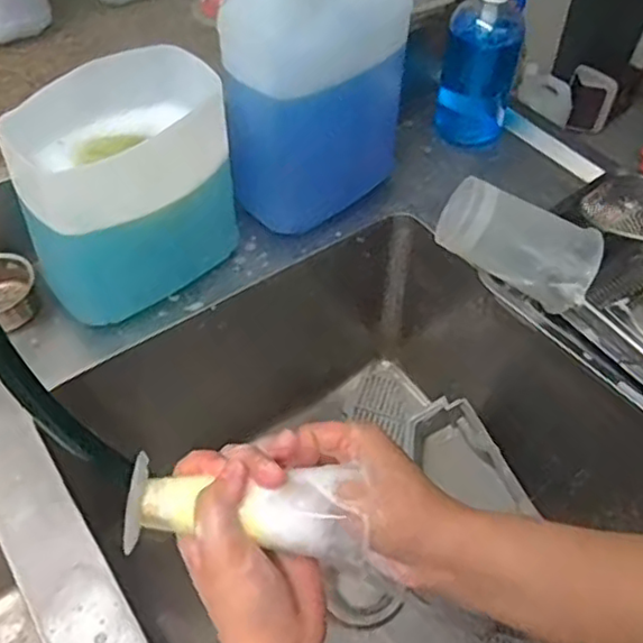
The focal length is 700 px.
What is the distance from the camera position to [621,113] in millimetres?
2277

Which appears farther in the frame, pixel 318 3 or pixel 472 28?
pixel 472 28

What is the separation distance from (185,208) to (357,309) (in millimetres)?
459

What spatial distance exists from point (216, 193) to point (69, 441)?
10.39 inches

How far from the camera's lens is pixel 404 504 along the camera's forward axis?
382 mm

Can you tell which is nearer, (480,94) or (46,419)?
(46,419)

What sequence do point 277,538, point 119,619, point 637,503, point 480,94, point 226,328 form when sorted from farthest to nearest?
point 226,328 → point 480,94 → point 637,503 → point 119,619 → point 277,538

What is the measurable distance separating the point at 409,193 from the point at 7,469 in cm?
51.8

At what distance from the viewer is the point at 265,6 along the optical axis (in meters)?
0.580

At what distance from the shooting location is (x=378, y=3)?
632 mm

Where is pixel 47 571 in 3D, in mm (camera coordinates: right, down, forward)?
(-206, 188, 563)

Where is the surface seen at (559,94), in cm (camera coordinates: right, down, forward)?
(71.8, -68.4, 203.2)

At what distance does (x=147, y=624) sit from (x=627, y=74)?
2440 mm

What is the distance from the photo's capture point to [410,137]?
0.909m

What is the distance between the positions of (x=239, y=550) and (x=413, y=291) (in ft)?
1.847

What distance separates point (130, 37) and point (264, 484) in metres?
0.817

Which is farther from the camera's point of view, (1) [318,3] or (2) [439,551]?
(1) [318,3]

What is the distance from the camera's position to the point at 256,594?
36.3 centimetres

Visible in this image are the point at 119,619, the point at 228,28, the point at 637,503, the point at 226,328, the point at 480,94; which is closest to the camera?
the point at 119,619

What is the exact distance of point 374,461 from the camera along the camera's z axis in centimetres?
39.6

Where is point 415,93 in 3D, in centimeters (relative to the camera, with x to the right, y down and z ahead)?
(12.9, -31.2, 93.2)

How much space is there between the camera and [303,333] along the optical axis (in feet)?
3.546

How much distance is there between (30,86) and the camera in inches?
36.23
